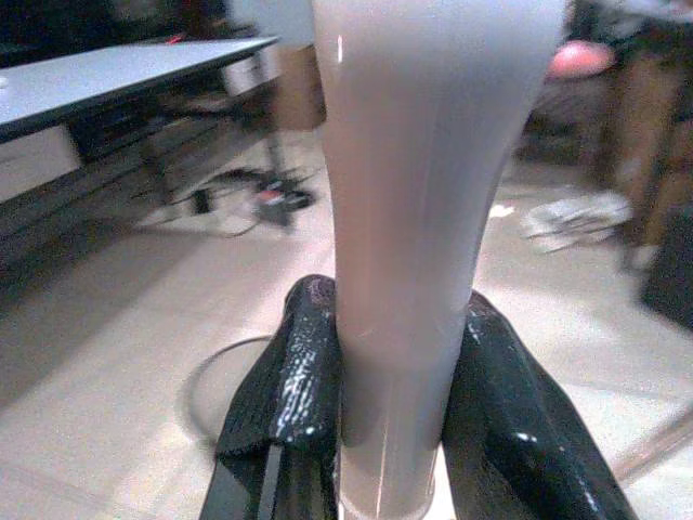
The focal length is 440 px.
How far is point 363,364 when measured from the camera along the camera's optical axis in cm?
6.9

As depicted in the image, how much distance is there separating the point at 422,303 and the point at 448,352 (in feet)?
0.043

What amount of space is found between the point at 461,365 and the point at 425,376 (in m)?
0.011

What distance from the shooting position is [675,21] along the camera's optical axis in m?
1.021

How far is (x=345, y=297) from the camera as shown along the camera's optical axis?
0.218ft

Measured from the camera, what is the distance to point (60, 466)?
0.899m

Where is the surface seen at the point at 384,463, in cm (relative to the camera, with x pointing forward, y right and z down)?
(8.1, 0.6, 3.8)

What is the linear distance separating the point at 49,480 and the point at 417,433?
108.5 cm

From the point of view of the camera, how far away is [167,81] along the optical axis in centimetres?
97.3

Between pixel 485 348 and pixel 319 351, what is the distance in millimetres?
27

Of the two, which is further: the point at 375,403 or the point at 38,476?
the point at 38,476

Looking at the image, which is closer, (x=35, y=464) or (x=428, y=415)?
(x=428, y=415)

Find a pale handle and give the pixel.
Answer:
(423,217)

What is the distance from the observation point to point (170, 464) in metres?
0.879

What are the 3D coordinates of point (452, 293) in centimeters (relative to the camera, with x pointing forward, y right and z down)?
(6.2, 1.4, 0.5)

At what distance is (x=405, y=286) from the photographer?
0.060 metres

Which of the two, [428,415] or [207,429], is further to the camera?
[207,429]

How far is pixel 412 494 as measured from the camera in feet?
0.302
